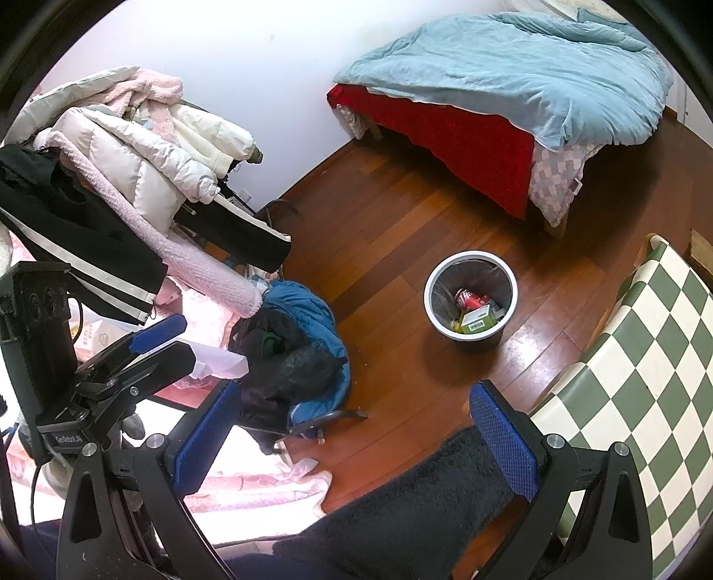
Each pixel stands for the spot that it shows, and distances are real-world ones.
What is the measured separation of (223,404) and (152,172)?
696 mm

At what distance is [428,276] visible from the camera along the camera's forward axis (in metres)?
1.055

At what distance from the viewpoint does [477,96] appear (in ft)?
1.970

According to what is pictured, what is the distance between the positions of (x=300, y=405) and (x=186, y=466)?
825 mm

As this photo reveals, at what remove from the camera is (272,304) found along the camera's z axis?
96.8 centimetres

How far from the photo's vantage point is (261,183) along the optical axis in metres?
1.674

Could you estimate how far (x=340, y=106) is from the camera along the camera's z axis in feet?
4.735

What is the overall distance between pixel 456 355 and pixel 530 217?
640mm

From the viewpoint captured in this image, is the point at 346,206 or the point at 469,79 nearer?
the point at 469,79

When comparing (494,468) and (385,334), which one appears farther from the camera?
(385,334)

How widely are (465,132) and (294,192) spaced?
1.302 meters

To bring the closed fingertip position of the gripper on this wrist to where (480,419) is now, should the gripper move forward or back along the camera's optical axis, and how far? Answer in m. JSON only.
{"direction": "back", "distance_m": 0.032}

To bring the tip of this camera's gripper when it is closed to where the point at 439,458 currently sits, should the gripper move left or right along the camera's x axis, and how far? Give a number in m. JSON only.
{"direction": "right", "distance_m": 0.127}

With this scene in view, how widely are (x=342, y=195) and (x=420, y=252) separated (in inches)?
27.59

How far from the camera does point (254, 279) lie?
1036 mm

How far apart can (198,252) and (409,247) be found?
2.737ft

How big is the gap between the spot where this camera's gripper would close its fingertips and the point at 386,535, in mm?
325

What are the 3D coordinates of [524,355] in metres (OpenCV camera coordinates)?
(0.545, 0.164, 0.759)

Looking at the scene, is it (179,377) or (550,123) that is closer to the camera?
(179,377)

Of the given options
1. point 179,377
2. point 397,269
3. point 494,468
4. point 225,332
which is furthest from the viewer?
point 225,332

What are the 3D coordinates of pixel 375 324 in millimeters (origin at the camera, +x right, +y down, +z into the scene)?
(80, 78, 1074)

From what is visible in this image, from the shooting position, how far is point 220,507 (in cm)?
47.5

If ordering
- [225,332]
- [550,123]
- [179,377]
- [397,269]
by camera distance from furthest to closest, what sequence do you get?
[225,332]
[397,269]
[550,123]
[179,377]

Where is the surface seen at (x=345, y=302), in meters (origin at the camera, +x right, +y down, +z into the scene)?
(-0.040, -0.006, 1.189)

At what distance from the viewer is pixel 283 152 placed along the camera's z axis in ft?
5.223

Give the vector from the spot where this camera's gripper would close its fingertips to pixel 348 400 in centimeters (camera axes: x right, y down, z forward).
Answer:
(-2.5, 31.8, 85.0)

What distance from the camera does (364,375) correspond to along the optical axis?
0.997m
